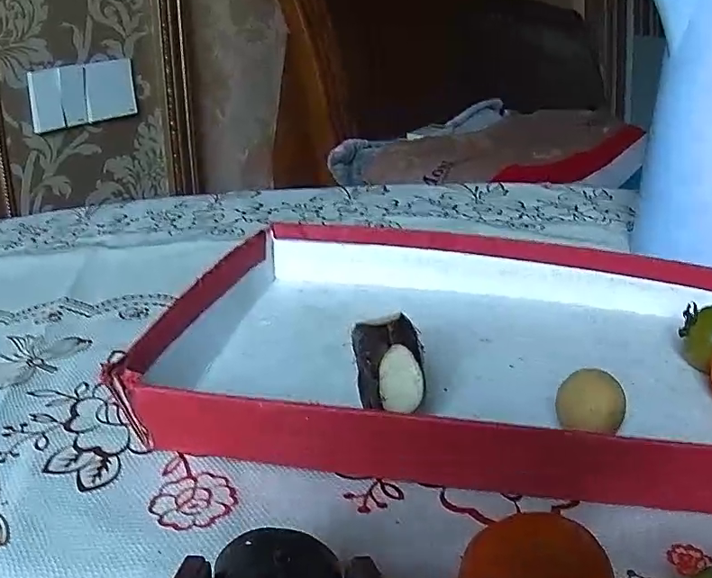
1. Determine the additional camera distance of the small green tomato at [710, 335] over the tan round fruit at [591, 400]. (in cm)
5.2 cm.
2. Determine the additional camera distance of the surface at [545, 76] over the surface at [480, 476]. (in cm)
187.2 cm.
3. Determine the additional camera distance of the surface at [251, 136] over the surface at [215, 450]. (in cm)
102.1 cm.
4. Determine the additional camera distance of the surface at [527, 57] over the surface at [160, 327]. (in cm)
170.2 cm.
5. distance the surface at [480, 476] and the small green tomato at [710, 335]
(in cm)
15.8 cm.
6. Tell me the distance from the viewpoint to the surface at [347, 191]. (in cm)
64.4 cm.
